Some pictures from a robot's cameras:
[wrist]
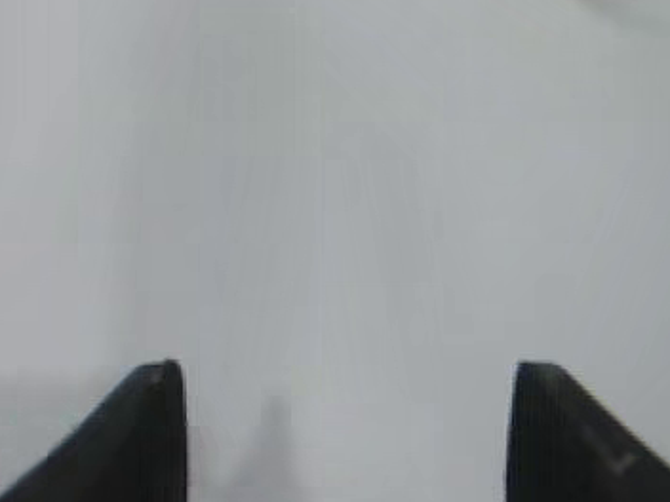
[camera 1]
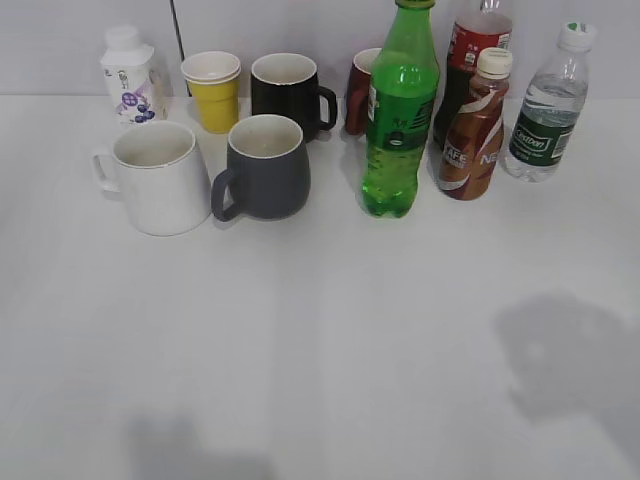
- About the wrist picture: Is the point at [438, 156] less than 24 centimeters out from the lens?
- No.
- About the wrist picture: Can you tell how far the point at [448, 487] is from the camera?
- 29.4 centimeters.
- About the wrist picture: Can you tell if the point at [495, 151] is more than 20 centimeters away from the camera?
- Yes.
